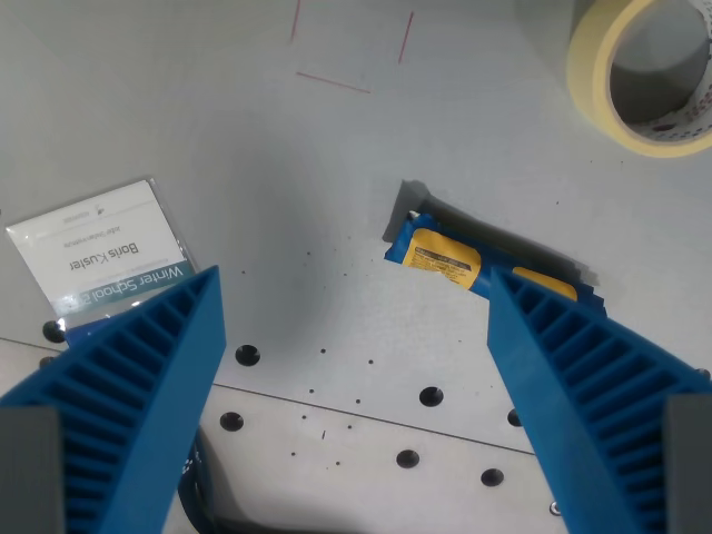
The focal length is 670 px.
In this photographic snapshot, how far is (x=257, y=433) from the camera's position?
52.1 centimetres

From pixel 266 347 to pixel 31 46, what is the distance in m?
0.243

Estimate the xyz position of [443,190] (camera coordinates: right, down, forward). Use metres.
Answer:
(0.055, -0.054, 0.439)

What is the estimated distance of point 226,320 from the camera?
479 mm

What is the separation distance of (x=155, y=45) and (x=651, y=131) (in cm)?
29.8

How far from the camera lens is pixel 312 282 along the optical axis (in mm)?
467

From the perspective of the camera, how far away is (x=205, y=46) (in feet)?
1.312

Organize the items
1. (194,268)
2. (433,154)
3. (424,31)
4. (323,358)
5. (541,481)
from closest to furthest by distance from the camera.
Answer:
(424,31) < (433,154) < (194,268) < (323,358) < (541,481)

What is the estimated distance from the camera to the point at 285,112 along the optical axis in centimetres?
41.7

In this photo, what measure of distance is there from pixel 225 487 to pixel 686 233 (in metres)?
0.393

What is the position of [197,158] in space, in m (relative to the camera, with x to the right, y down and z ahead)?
(-0.103, -0.074, 0.429)

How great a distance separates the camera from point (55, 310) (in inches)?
18.71

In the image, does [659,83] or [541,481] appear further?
[541,481]

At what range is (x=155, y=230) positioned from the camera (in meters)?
0.450

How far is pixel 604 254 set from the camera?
45.9 cm

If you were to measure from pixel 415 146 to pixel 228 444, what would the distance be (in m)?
0.273

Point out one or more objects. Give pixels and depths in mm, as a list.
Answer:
- grey table [335,167]: 432 mm
- name badge card [99,241]: 453 mm

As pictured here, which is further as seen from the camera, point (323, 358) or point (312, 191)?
point (323, 358)
